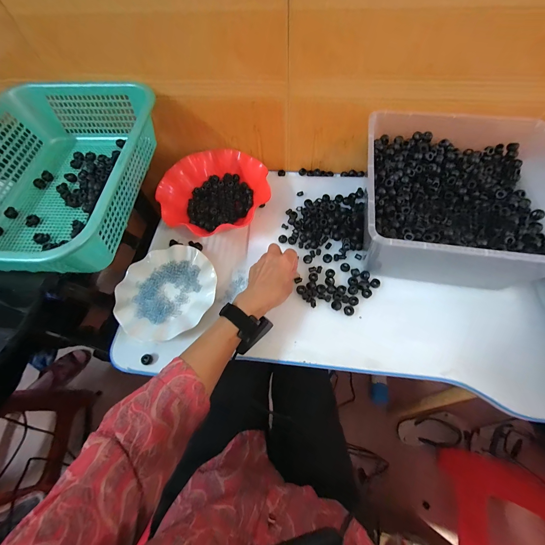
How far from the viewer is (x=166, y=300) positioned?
1.610 ft

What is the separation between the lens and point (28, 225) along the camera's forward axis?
463 millimetres

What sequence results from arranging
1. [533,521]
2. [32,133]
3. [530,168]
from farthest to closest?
[533,521] > [32,133] > [530,168]

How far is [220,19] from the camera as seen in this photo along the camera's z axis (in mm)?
409

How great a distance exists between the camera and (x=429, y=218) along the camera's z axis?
1.500 feet

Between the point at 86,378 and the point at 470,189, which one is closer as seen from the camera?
the point at 470,189

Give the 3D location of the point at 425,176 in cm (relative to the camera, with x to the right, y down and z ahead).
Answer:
(28.2, -17.7, 48.5)

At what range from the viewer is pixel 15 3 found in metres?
0.426

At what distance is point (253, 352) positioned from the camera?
43.6 cm

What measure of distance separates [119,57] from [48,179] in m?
0.371

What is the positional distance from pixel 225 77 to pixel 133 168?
0.237 metres

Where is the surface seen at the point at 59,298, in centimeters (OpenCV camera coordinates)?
(-50.7, 6.2, 62.9)

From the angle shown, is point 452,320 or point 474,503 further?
point 474,503

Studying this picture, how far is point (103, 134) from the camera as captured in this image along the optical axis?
0.566 meters

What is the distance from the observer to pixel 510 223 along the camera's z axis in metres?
0.430

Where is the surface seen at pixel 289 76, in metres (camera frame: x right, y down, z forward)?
(0.029, -0.342, 0.460)

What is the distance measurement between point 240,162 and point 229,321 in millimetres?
382

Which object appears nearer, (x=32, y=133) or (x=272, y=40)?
(x=272, y=40)

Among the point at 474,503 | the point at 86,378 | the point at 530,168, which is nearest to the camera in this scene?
the point at 530,168

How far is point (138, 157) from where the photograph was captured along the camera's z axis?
45.2 cm

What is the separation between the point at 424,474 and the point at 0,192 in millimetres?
1345

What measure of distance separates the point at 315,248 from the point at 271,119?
0.275m

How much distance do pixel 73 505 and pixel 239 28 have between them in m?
0.619
